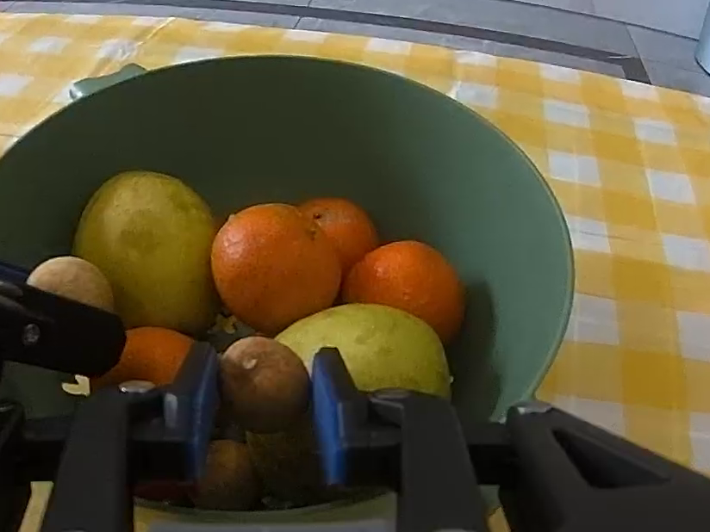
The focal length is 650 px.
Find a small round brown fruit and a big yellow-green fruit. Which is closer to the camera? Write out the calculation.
Small round brown fruit: at (264, 377), depth ≈ 13.9 cm
Big yellow-green fruit: at (144, 230), depth ≈ 22.4 cm
Depths: 13.9 < 22.4
Answer: small round brown fruit
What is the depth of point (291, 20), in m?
1.413
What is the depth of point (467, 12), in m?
1.436
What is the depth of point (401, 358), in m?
0.177
